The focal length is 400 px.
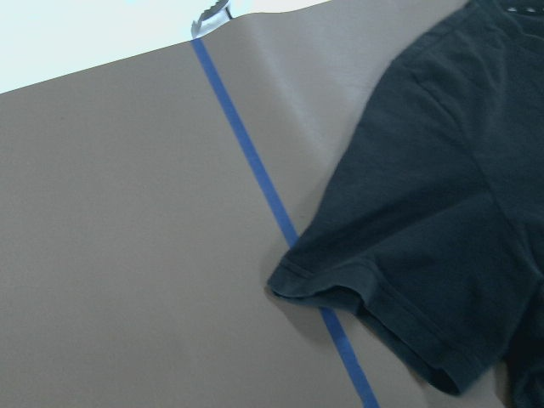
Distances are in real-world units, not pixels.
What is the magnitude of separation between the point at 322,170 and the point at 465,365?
0.562ft

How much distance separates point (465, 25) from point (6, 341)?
47.0 centimetres

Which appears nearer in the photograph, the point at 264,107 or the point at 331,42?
the point at 264,107

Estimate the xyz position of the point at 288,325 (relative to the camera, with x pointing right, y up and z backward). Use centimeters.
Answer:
(1.1, -8.3, -27.5)

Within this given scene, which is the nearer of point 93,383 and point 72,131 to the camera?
point 93,383

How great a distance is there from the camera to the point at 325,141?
33.1 cm

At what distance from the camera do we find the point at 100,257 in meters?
0.282

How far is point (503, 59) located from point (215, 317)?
0.354 m

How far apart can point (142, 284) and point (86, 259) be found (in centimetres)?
4.4

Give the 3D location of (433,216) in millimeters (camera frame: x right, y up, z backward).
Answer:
(124, -8, -304)

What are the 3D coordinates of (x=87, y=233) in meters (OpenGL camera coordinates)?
(-0.135, -0.020, -0.287)

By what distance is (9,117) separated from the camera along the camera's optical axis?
0.316 meters

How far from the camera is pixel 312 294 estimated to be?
10.55 inches

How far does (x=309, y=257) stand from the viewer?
0.941 ft

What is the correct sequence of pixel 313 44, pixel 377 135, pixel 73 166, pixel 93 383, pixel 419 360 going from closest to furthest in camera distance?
pixel 93 383, pixel 419 360, pixel 73 166, pixel 377 135, pixel 313 44

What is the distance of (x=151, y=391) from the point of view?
0.254m

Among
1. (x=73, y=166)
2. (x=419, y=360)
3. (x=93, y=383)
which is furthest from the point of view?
(x=73, y=166)

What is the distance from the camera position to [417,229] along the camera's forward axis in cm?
29.4

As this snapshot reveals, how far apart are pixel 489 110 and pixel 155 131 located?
0.959 feet

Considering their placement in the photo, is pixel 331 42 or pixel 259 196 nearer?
pixel 259 196

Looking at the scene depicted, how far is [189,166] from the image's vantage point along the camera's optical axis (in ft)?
1.024

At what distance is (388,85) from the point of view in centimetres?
35.0

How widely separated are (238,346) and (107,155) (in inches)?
6.94
